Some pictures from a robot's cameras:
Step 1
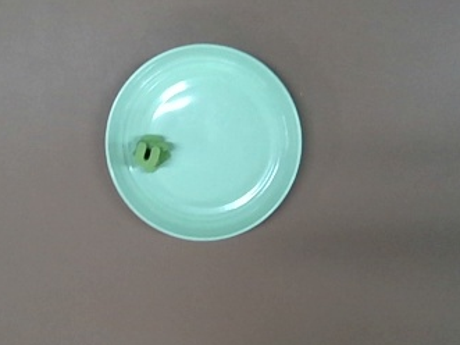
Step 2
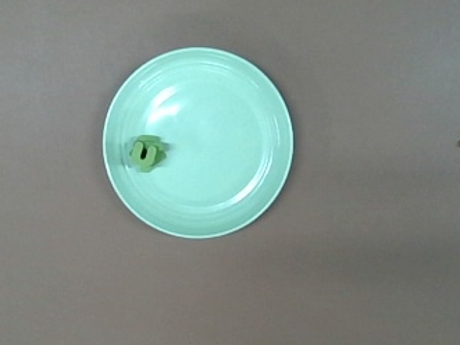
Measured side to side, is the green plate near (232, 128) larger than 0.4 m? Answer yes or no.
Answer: No
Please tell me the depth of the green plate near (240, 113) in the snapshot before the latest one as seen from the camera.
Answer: 0.558 m
